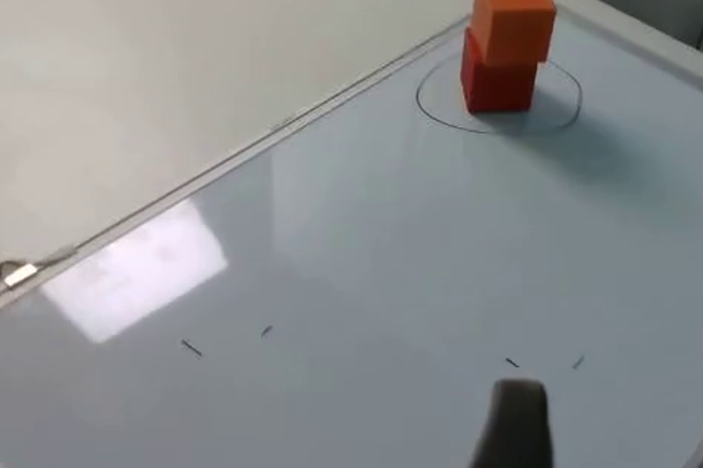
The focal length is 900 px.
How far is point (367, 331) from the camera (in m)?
0.55
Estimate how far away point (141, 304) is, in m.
0.55
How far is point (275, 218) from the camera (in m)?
0.61
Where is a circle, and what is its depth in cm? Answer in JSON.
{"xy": [558, 95], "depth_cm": 74.4}
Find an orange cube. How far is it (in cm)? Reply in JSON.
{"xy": [515, 11], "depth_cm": 64.5}
